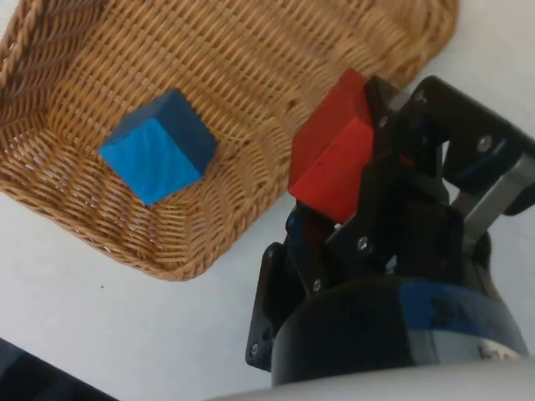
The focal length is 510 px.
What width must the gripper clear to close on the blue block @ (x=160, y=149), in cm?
6.7 cm
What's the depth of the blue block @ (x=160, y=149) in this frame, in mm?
317 mm
